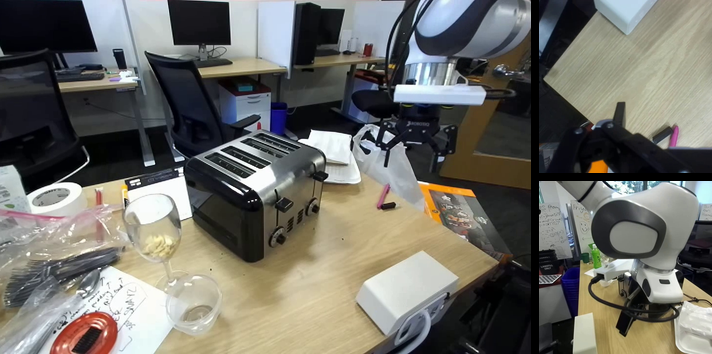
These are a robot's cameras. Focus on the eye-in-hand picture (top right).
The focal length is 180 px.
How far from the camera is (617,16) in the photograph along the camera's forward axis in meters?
0.285

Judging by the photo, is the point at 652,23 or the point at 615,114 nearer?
the point at 615,114

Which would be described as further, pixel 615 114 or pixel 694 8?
pixel 694 8

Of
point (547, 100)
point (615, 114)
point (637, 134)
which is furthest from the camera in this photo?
point (547, 100)

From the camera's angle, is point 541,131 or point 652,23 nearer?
point 652,23

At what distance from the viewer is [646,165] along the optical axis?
79mm

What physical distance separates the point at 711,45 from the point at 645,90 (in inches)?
5.79

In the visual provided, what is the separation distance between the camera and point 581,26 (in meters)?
0.355

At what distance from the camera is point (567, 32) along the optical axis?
1.188ft

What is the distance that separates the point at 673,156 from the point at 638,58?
26.3 centimetres

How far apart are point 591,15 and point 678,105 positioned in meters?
0.236

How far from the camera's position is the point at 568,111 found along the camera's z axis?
1143 millimetres

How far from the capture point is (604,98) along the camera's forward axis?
342mm

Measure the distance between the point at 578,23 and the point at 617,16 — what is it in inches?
4.19

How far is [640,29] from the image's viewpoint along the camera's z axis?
32.3cm

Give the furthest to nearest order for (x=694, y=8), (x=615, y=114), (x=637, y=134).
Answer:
(x=694, y=8)
(x=615, y=114)
(x=637, y=134)

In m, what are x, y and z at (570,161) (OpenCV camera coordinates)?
(-0.025, 0.035, 0.085)

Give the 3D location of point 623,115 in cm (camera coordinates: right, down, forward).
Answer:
(-0.1, 2.2, 13.3)

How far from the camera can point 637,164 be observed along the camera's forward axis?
0.087 m

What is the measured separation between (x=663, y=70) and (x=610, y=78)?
3.95 inches

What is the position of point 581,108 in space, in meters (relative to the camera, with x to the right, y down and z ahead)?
(-0.085, 0.043, 0.352)

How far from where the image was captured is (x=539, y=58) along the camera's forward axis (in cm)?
36.2

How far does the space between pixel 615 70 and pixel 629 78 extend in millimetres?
30
